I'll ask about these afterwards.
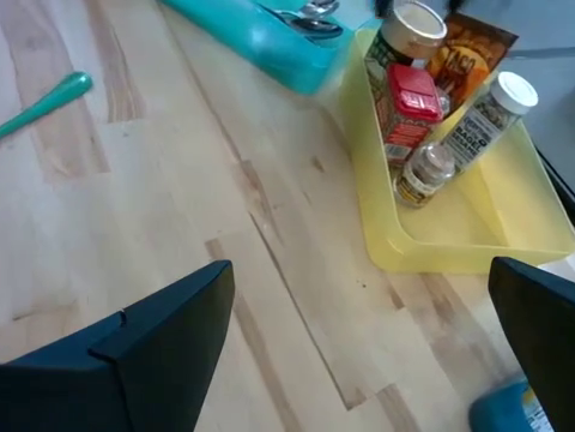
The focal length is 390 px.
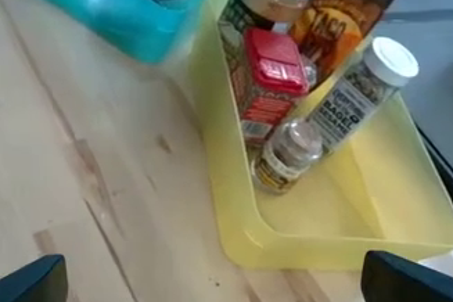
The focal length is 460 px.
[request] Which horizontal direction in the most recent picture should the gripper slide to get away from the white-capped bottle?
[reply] Left.
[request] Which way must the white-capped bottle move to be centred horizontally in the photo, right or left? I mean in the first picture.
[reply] Left.
